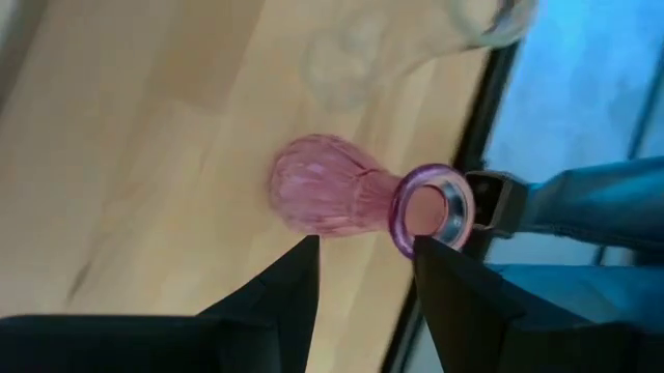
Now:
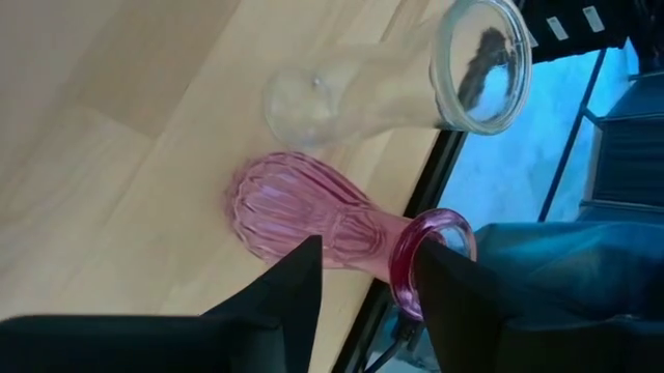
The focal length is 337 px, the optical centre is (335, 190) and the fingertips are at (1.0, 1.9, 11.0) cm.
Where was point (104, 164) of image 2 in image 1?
[179, 150]
